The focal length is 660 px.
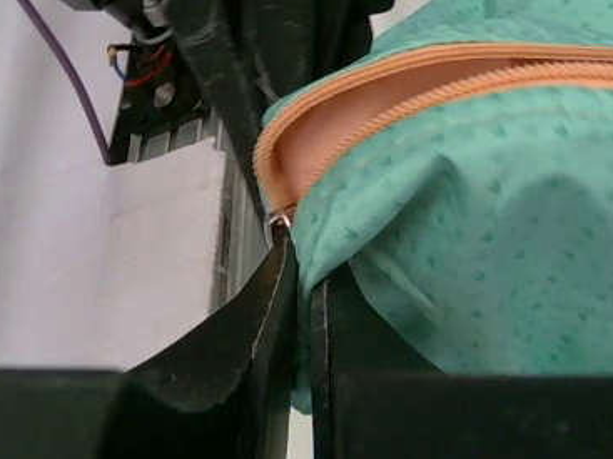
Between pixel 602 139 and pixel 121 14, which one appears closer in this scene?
pixel 602 139

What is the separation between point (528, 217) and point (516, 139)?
20mm

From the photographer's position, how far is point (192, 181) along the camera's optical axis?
426 millimetres

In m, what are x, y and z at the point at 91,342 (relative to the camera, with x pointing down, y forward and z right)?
(0.072, 0.429, -0.137)

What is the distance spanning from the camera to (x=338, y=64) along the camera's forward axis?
0.185 m

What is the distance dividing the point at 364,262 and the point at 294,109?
0.129 feet

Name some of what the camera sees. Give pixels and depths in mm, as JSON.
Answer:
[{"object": "slider", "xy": [283, 217], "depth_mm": 161}]

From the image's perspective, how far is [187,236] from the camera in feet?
1.342

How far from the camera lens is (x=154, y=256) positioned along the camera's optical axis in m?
0.421

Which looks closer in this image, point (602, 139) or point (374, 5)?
point (602, 139)

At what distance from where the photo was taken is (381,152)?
0.147m

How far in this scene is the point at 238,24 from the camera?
151 mm

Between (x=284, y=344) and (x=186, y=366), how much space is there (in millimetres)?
14

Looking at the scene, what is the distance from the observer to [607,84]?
5.94 inches

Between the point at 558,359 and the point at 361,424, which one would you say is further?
the point at 558,359

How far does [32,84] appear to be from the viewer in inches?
24.14

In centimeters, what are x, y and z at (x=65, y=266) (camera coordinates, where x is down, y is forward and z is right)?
(2.5, 47.6, -17.1)

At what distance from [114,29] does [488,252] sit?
49.4 centimetres
